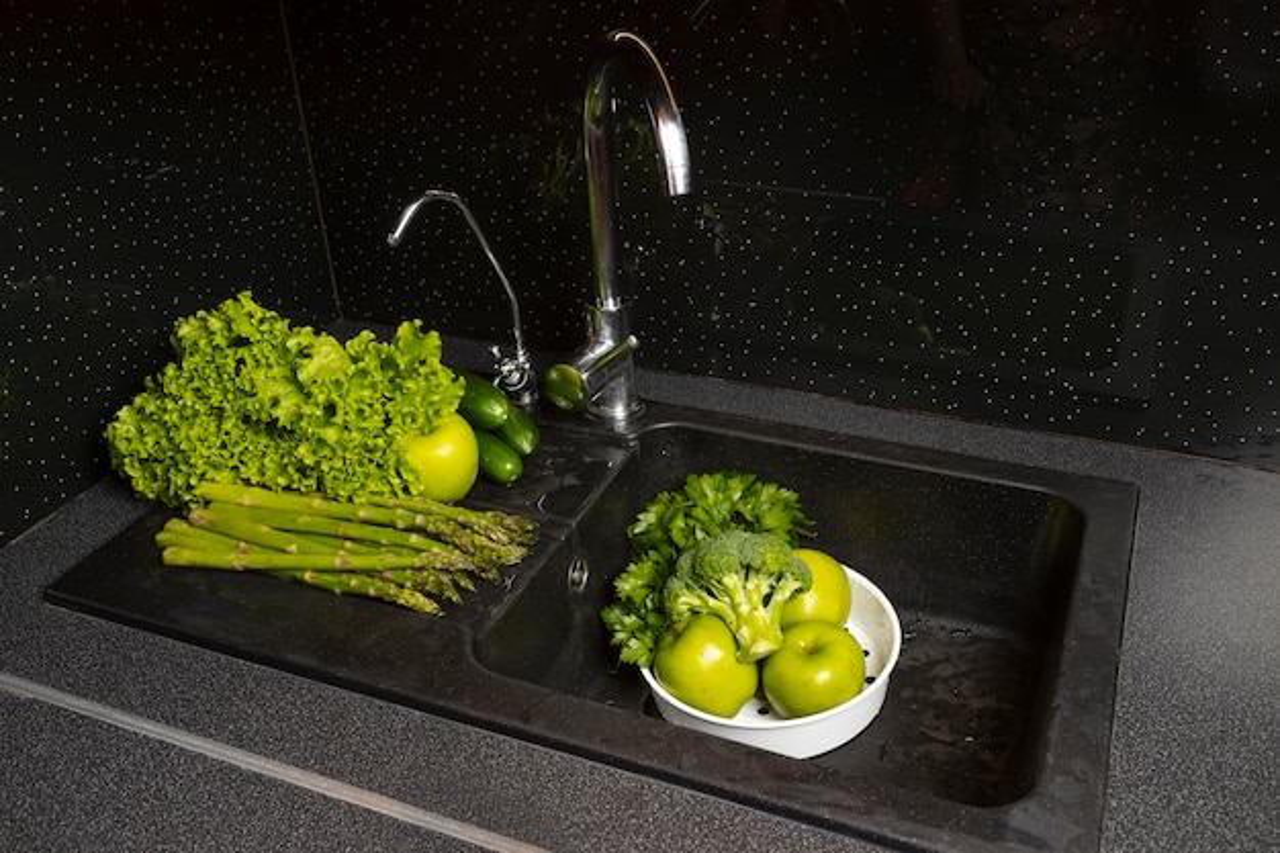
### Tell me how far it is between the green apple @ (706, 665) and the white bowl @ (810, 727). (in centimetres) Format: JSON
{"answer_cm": 8.1}

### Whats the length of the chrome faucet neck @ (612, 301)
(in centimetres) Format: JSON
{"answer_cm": 27.9}

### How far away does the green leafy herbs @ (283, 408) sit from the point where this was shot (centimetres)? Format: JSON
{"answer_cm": 120.2}

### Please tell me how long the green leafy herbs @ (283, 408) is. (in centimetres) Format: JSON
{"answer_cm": 25.3}

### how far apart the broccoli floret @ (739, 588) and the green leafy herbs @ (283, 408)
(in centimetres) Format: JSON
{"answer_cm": 33.8}

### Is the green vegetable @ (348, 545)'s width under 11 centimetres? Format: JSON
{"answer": true}

